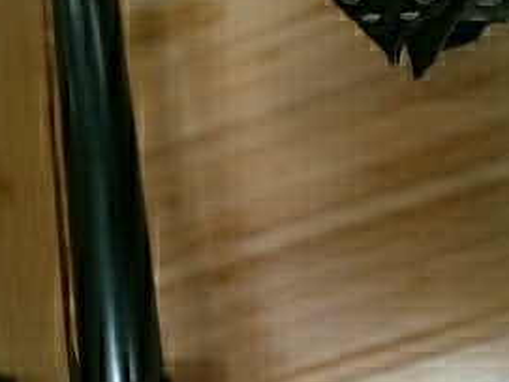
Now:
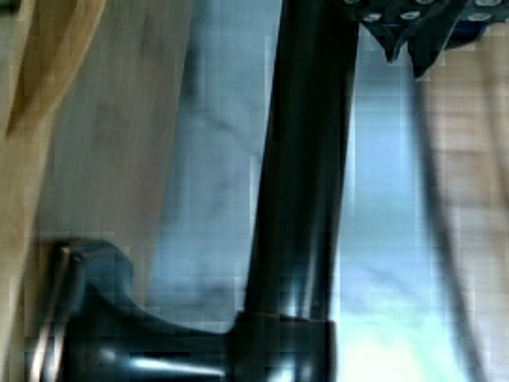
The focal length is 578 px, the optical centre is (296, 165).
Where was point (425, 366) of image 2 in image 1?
out of view
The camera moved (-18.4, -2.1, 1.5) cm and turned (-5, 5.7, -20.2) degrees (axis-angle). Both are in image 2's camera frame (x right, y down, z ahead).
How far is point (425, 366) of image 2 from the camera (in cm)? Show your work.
Match in image 1: out of view, so can't triangulate
Depth: about 20.8 cm
